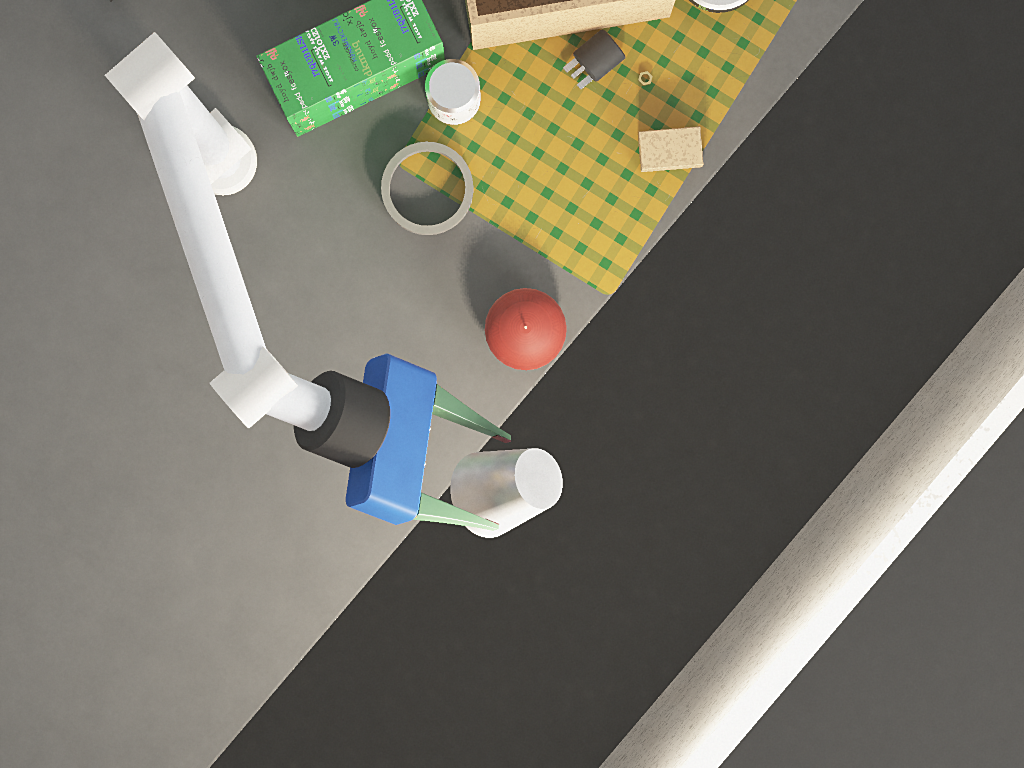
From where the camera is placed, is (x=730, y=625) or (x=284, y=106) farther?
(x=730, y=625)

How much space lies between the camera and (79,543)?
4202mm

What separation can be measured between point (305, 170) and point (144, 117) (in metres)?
0.614

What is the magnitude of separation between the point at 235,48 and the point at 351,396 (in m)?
0.631

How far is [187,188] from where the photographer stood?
362.2 cm

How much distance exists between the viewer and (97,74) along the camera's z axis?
165.93 inches

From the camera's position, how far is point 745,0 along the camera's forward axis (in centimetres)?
418.5

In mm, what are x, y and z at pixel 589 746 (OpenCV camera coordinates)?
(94, 438, 5074)

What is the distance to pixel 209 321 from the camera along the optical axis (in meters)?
3.664

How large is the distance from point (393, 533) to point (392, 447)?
1.525 feet

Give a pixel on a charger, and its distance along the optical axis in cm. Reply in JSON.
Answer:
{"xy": [596, 58], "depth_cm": 418.0}

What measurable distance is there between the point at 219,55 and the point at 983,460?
1.296 metres

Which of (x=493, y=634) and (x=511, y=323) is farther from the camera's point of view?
(x=493, y=634)

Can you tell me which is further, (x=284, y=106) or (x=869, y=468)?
(x=869, y=468)

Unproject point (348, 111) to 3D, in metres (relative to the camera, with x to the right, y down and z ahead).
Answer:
(-0.164, -0.273, 4.207)

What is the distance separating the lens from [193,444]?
4205mm

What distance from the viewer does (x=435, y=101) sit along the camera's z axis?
4079 mm

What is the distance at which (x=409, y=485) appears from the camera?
12.307 ft
